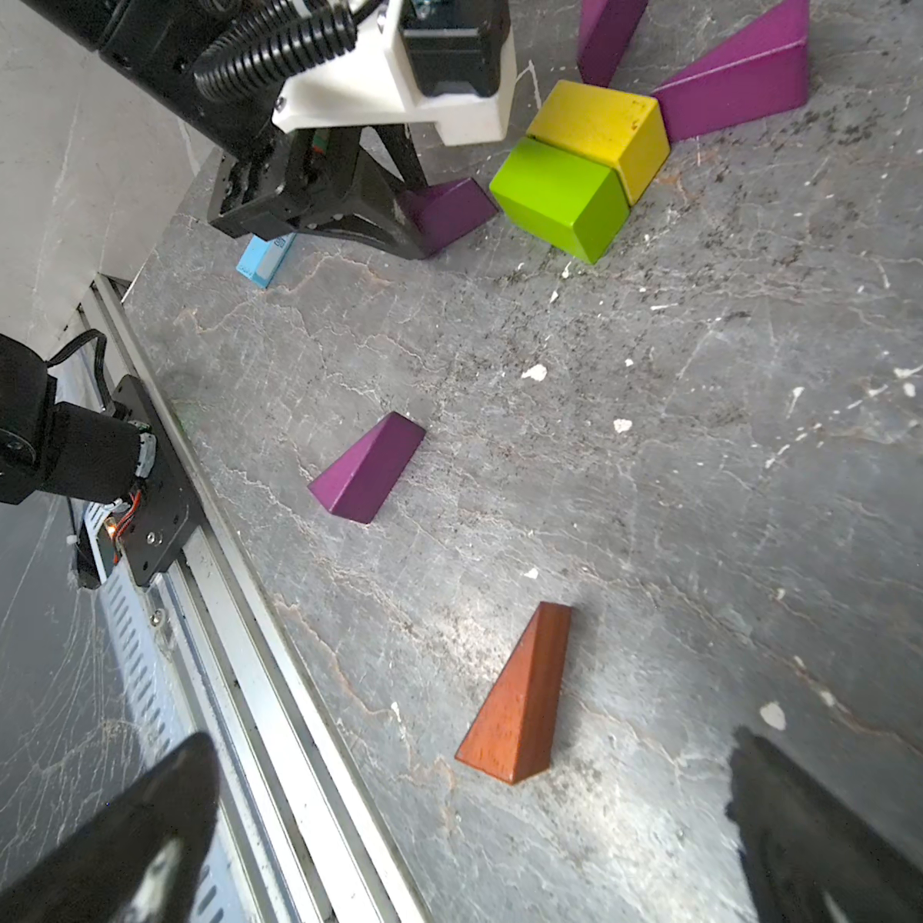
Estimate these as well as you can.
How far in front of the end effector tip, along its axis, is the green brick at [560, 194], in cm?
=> roughly 20 cm
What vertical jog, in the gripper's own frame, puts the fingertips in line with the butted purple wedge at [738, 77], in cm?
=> 13 cm up
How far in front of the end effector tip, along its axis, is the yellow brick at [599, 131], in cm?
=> roughly 21 cm
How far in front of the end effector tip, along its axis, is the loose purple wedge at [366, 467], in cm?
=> roughly 17 cm
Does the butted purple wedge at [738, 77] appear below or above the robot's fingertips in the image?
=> above
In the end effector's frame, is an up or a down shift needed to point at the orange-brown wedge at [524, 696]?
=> down
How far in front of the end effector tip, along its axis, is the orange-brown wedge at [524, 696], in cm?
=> roughly 7 cm
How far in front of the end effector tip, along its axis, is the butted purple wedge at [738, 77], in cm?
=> roughly 19 cm
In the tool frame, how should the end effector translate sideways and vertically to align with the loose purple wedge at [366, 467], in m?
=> 0.06 m to the left, 0.03 m down
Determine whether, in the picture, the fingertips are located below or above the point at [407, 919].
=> above
